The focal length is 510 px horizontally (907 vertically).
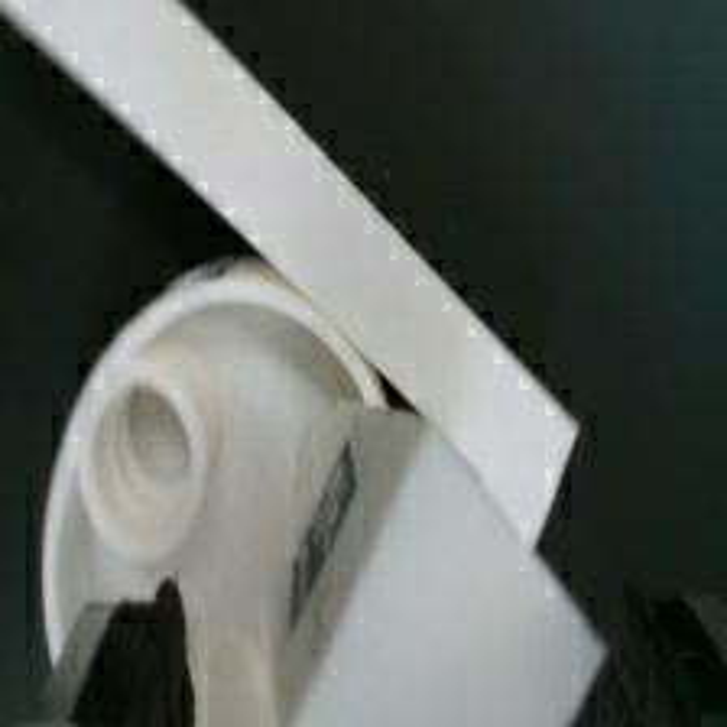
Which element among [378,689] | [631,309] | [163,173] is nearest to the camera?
[378,689]

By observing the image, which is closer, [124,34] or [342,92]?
[124,34]

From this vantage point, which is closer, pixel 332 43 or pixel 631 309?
pixel 332 43

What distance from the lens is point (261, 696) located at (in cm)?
15.0

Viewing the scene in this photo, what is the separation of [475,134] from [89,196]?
0.373 ft

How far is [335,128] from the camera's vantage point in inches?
5.98

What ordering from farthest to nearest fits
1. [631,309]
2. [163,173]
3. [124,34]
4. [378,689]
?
[631,309] > [163,173] > [124,34] > [378,689]

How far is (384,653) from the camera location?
0.071 m

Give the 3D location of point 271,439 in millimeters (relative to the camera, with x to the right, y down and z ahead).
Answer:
(-29, 14, 153)

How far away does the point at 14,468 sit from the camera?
0.156m

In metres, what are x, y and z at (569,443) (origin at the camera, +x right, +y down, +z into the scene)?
(0.056, 0.013, 0.142)

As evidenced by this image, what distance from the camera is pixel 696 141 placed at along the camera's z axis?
0.165m

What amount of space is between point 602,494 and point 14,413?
0.189m

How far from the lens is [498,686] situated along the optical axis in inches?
2.89

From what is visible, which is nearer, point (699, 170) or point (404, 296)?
point (404, 296)

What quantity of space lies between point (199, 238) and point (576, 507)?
0.439 feet

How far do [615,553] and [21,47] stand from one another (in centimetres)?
20.6

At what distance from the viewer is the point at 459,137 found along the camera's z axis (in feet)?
0.513

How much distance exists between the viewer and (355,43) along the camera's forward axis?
0.149 metres

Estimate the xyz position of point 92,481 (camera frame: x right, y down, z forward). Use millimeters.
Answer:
(-70, 18, 131)

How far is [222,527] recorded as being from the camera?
0.155 metres

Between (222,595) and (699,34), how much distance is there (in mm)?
178
